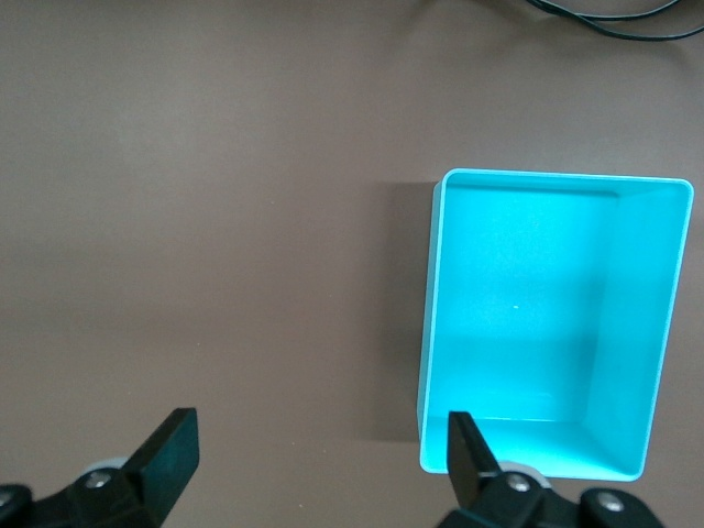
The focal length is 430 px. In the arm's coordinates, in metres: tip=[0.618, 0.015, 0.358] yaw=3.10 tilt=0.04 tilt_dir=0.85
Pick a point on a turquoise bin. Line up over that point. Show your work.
Turquoise bin: pixel (553, 270)
Going straight down, the gripper lands at: (349, 272)
Gap right in the image ≈ 0.248 m
Gap up in the image ≈ -0.001 m
Image right, in the arm's axes = (cos(yaw), sin(yaw)) = (cos(3.10), sin(3.10)) = (-0.999, 0.042)
Image up, in the arm's axes = (-sin(yaw), cos(yaw)) = (-0.042, -0.999)
Move = gap right × image right + gap up × image up = 0.248 × (-0.999, 0.042) + (-0.001) × (-0.042, -0.999) = (-0.248, 0.011) m
Target = tip + move = (0.618, 0.015) + (-0.248, 0.011) = (0.370, 0.026) m
Distance to move = √((-0.248)² + 0.011²) = 0.248 m
Already lined up (within 0.02 m)? 0.248 ≥ 0.02, so no
